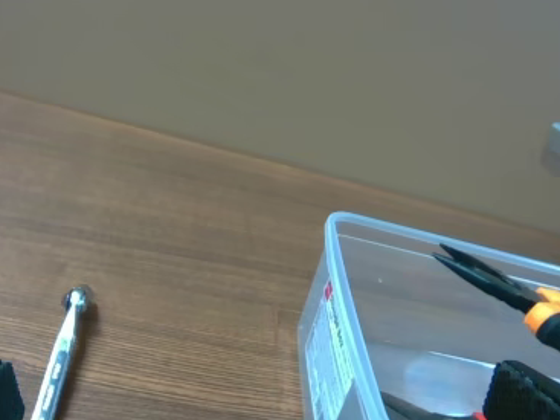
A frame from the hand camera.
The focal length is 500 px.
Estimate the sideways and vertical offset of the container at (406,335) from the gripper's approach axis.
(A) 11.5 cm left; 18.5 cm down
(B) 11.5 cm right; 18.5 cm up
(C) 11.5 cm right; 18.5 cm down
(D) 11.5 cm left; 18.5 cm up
C

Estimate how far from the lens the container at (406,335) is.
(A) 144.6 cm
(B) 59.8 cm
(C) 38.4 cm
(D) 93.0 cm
C

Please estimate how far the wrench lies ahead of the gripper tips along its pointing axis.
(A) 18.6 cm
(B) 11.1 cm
A

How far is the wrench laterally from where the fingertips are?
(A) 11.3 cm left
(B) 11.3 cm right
A

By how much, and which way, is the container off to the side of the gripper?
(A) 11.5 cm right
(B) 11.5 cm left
A

